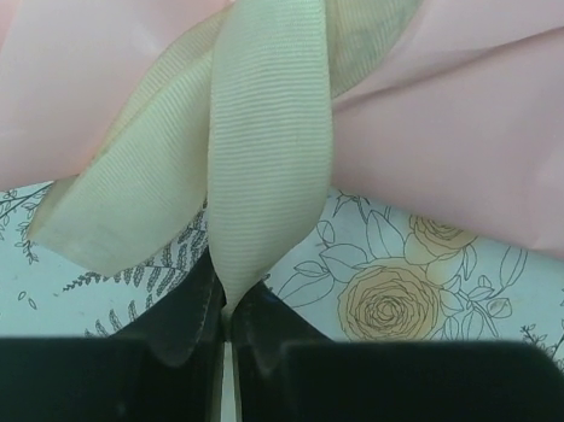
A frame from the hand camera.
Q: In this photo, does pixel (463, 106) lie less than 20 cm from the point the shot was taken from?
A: Yes
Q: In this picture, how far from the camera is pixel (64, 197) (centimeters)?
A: 10.5 cm.
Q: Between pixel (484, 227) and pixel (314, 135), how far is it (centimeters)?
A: That's roughly 8.1 cm.
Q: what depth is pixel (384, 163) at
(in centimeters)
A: Pixel (384, 163) sits about 13.1 cm away.
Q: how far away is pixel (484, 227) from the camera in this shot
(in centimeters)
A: 14.7 cm or so.
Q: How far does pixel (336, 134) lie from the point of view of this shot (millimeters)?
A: It's roughly 124 mm from the lens.
